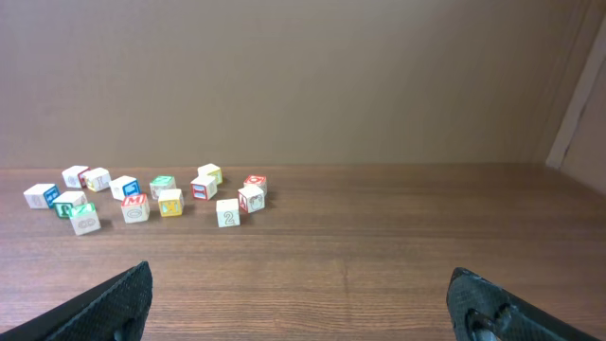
Is the pale soccer-ball cube @ [228, 214] left or right of the robot hand?
I'm going with left.

Quick one: fingertip distance to the yellow-faced cube @ [171, 195]?
0.415 m, roughly.

How far do the fingertips need to slide left or right to match up with the green-faced cube @ [82, 213]?
Approximately 0.299 m left.

Along the gripper's pointing direction, how far is the fingertip plane from the green-faced cube @ [82, 213]?
I'd say 0.280 m.

how far do the fingers have to go forward to get to the pale soccer-ball cube @ [228, 214]
That'd be 0.294 m.

